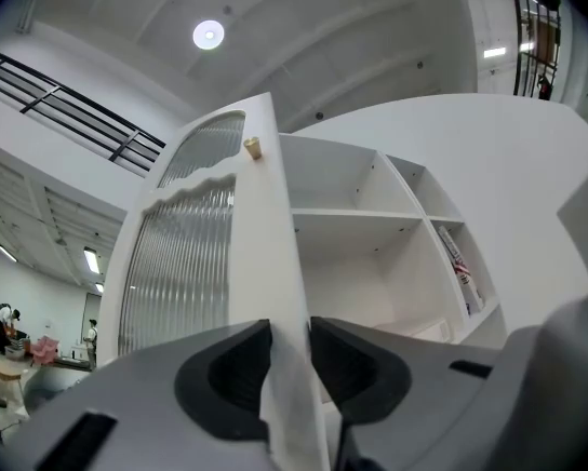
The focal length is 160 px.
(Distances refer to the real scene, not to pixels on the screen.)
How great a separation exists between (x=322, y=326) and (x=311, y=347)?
0.080ft

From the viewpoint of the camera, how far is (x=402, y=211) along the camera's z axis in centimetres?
45.5

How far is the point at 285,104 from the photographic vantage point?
3.463 m

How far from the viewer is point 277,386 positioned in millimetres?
94

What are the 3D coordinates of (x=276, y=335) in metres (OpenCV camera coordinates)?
(-0.013, 0.073, 0.108)

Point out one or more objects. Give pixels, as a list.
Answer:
- small brass knob [252, 148]

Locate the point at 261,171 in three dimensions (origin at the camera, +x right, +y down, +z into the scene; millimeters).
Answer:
(-33, -66, 159)

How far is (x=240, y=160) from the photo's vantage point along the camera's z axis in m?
0.174

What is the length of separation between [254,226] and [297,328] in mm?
90

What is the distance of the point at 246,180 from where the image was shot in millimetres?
157

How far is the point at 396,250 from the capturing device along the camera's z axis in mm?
480

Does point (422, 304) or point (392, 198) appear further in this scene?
point (392, 198)

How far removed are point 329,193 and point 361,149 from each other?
0.719ft

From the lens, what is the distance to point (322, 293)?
47.7cm

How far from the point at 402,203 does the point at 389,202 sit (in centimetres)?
5.8

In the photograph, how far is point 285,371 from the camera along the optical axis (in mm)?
98

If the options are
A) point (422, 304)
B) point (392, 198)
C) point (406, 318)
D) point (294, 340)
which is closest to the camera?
point (294, 340)

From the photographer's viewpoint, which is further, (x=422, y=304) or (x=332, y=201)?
(x=332, y=201)
